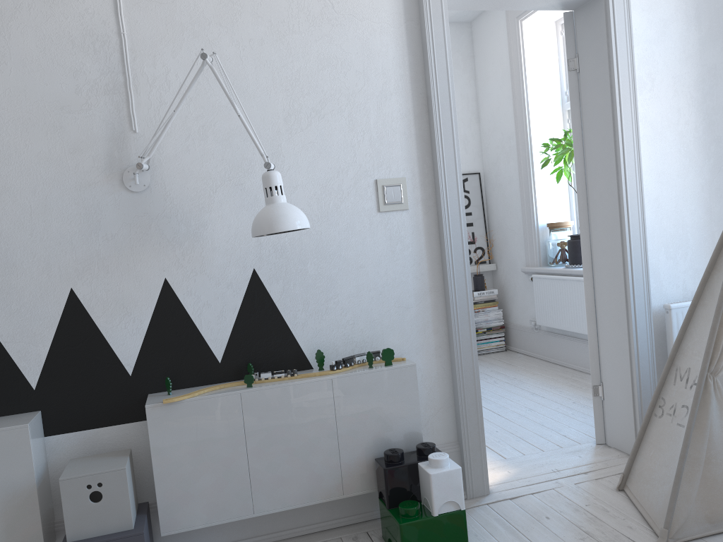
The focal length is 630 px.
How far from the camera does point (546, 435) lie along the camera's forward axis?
325 cm

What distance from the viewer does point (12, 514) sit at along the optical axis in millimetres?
1998

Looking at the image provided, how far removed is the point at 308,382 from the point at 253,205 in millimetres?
689

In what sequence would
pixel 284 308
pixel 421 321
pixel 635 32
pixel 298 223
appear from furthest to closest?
pixel 635 32 → pixel 421 321 → pixel 284 308 → pixel 298 223

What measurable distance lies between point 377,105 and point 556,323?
2.80 m

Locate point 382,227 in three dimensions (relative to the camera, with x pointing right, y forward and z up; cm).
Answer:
(8, 248, 19)

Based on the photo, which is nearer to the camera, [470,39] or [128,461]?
[128,461]

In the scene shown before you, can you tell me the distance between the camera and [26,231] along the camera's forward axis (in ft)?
7.02

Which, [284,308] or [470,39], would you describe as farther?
[470,39]

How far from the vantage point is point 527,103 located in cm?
487

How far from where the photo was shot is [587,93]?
9.38 feet

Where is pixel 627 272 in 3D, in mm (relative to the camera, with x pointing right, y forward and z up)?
(1167, 2748, 18)

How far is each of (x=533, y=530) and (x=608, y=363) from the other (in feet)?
3.27

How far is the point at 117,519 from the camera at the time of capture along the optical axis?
201cm

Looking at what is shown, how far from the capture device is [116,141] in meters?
2.21

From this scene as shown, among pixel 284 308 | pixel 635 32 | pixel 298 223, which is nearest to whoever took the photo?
pixel 298 223

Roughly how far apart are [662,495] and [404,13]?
6.74ft

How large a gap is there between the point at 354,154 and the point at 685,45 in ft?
5.42

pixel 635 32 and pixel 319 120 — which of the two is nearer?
pixel 319 120

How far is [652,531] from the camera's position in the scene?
2172 mm

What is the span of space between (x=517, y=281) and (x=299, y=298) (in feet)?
10.8

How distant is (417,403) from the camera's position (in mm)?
2357

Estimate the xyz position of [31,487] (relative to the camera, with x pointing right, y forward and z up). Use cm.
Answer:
(-106, 201, -68)
